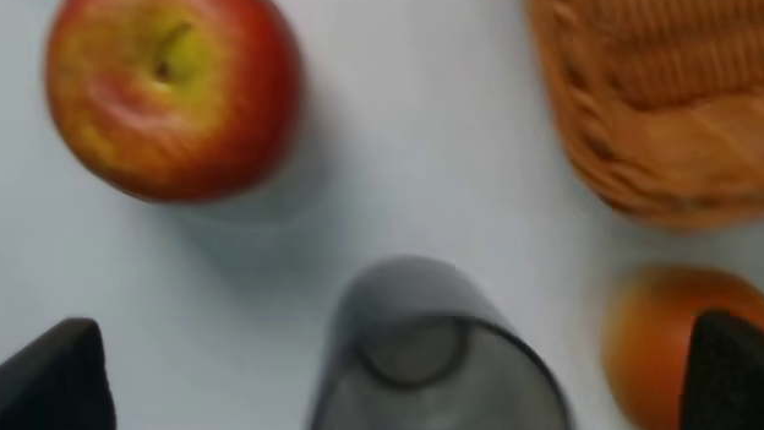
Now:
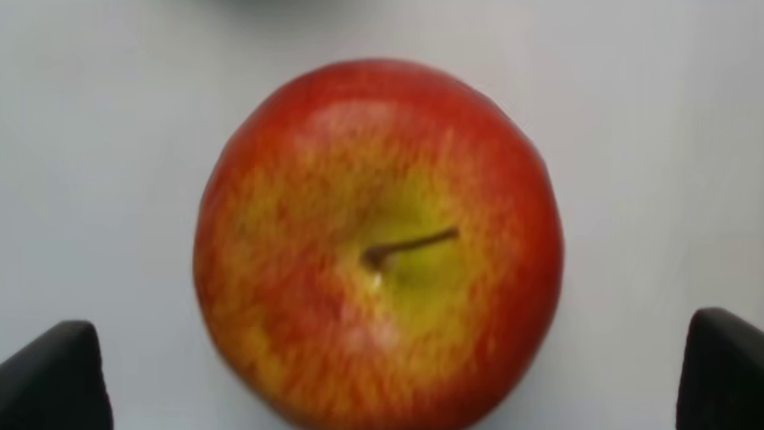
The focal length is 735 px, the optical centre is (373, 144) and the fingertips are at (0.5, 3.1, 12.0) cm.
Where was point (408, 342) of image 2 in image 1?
[189, 112]
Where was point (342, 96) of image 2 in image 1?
out of view
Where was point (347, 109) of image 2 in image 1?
out of view
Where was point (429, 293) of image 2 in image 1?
[195, 79]
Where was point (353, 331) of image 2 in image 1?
[153, 115]
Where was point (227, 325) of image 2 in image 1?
[71, 131]
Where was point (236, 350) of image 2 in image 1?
[80, 144]
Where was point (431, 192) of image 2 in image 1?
[177, 14]
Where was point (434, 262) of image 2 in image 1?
[192, 58]
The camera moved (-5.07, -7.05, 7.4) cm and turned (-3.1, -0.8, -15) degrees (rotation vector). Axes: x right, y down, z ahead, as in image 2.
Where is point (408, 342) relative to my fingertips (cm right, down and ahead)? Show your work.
Match in image 1: (189, 112)
Lens distortion: small
Without the rotation = (189, 112) rotated by (3.1, 0.8, 15) degrees = (219, 27)
Shift in y = 27 − 342 = -315 px
Pixels from centre = 27 − 144 = -117 px
Depth = (focal length × move down − pixels from centre × move ahead) / shift = (735 × (-7.05) − (-117) × 7.4) / (-315) = (-5181.75 − (-865.8)) / (-315) = -4315.95 / (-315) = 13.7 cm
Right of the camera = (x − centre x) × depth / focal length = (408 − 373) × 13.7 / 735 = 0.7 cm
Down from the camera = (y − centre y) × depth / focal length = (342 − 144) × 13.7 / 735 = 3.7 cm
Offset = (right, down, depth) − fingertips = (0.7, 3.7, 13.7) − (0.5, 3.1, 12.0) = (0.2, 0.6, 1.7) cm
If I closed now, would that point be between the fingertips? maybe
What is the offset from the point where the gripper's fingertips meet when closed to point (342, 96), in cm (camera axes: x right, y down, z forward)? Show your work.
Match in image 1: out of view, so can't triangulate
Depth ≈ 14.1 cm
Right of the camera = (x − centre x) × depth / focal length = (342 − 373) × 14.1 / 735 = -0.6 cm
Down from the camera = (y − centre y) × depth / focal length = (96 − 144) × 14.1 / 735 = -0.9 cm
Offset = (right, down, depth) − fingertips = (-0.6, -0.9, 14.1) − (0.5, 3.1, 12.0) = (-1.1, -4.0, 2.1) cm
If I closed now, would that point be between the fingertips? no
